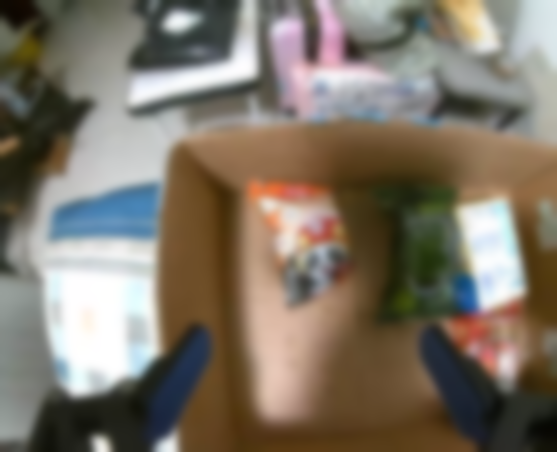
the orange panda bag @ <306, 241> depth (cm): 20.8
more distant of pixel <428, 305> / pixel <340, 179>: pixel <340, 179>
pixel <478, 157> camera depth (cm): 18.6
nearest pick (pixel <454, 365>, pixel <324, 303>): pixel <454, 365>
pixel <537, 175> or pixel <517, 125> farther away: pixel <517, 125>
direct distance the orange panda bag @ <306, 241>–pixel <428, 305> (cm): 11.2
